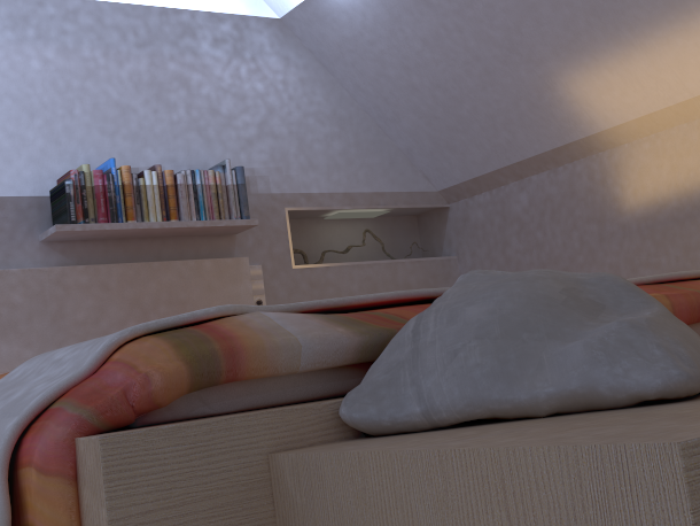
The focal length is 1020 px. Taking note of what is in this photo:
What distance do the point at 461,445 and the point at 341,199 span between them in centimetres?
414

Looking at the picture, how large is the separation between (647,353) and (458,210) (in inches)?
167

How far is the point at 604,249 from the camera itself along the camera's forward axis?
459 centimetres

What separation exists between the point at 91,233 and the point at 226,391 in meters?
2.96

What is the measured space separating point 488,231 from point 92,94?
2.08 meters

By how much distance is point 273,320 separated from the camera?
1.48 meters

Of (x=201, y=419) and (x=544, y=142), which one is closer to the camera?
(x=201, y=419)

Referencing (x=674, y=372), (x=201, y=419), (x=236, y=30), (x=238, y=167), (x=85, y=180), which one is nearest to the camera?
(x=674, y=372)

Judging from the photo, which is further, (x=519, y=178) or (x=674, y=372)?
(x=519, y=178)

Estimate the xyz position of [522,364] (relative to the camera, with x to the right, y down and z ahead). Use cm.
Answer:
(22, 13, 128)

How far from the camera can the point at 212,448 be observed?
1246 millimetres

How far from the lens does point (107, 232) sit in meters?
4.24

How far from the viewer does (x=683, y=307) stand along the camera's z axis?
6.20ft

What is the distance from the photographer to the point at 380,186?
5.26 meters

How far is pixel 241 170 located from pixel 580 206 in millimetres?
1567

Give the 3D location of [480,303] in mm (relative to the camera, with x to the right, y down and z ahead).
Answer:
(182, 57, 1421)

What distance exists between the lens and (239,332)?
142cm

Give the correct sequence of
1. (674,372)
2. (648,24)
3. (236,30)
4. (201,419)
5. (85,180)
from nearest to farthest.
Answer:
1. (674,372)
2. (201,419)
3. (648,24)
4. (85,180)
5. (236,30)

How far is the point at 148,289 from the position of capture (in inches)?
172

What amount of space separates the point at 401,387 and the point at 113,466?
0.37 m

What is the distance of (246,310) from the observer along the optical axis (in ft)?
5.03

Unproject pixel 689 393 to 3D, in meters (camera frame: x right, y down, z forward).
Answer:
(0.40, 0.15, 1.19)

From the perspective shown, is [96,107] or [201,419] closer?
[201,419]
